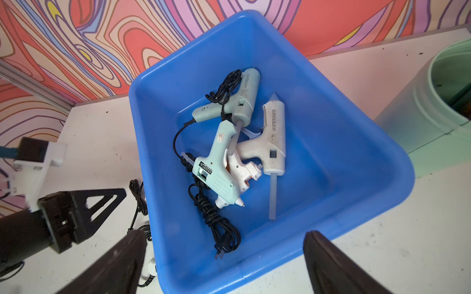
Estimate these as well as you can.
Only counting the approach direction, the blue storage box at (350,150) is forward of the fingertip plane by 13.9 centimetres.
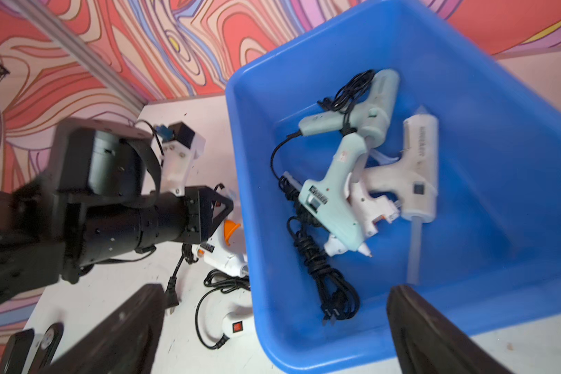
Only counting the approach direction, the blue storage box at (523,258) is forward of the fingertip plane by 12.6 centimetres.
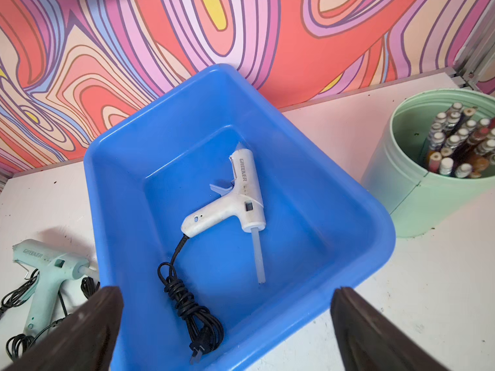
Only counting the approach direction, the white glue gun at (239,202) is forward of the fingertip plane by 24.0 centimetres.
